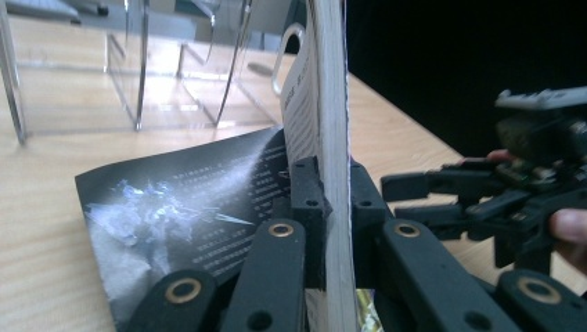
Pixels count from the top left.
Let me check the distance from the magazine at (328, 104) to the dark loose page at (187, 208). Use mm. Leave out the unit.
129
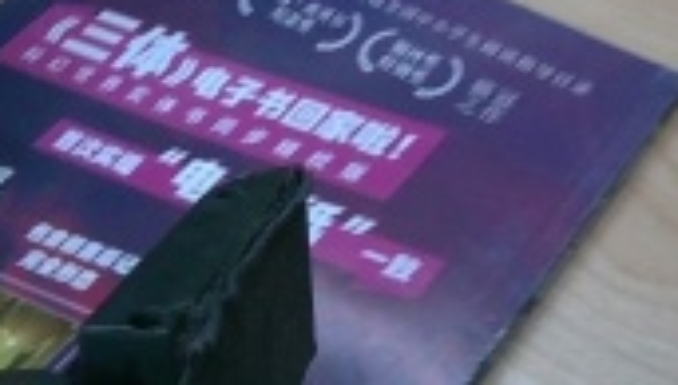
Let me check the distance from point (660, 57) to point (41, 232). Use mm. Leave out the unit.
153
